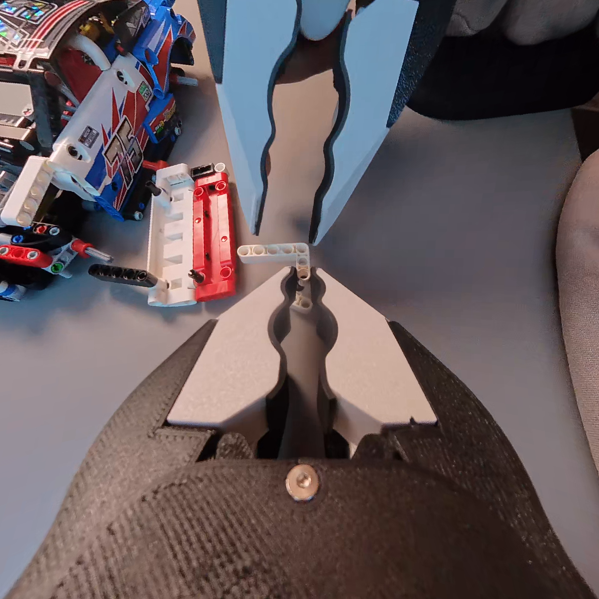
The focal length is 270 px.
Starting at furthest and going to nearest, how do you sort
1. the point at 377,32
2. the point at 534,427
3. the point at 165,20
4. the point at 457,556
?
the point at 165,20 → the point at 534,427 → the point at 377,32 → the point at 457,556

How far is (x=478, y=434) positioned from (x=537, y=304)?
14.9 cm

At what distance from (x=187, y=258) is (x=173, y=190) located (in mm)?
56

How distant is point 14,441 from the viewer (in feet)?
0.452

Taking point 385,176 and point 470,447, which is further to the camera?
point 385,176

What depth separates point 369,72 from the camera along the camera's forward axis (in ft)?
0.357

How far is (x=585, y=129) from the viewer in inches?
8.59

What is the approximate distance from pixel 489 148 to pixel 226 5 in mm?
209

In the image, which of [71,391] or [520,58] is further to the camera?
[520,58]

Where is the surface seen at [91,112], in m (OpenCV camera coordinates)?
(-0.118, -0.106, 0.155)

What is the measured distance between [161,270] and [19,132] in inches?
3.74

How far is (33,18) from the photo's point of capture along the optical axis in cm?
14.5

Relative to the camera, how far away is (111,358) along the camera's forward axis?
0.153m

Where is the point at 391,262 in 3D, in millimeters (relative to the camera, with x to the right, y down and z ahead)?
(59, -25, 175)

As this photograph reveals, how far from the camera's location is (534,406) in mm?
144

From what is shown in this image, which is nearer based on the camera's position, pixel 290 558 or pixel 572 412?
pixel 290 558

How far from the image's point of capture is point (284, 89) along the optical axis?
0.233m

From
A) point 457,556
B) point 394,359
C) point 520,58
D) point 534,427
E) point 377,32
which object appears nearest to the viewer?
point 457,556

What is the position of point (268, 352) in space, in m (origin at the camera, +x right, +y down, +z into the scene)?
(-0.009, 0.016, 0.083)

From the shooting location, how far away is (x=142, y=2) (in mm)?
175

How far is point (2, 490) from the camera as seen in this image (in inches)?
5.15

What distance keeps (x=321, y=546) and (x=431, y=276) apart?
0.160m

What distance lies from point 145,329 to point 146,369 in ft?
0.076
